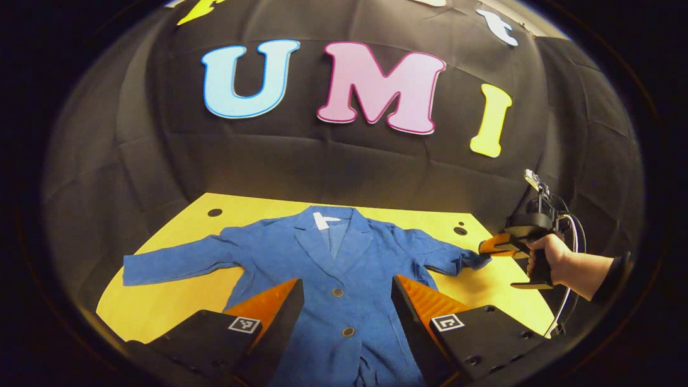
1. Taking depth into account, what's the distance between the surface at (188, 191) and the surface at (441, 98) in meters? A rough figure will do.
1.08 meters
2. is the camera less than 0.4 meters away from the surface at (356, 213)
No
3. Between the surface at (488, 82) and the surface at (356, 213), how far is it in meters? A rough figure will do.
0.71 meters
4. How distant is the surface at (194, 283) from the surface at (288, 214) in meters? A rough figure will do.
0.39 meters
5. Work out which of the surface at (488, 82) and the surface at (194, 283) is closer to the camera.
The surface at (194, 283)
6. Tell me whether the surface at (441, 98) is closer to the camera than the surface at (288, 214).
Yes
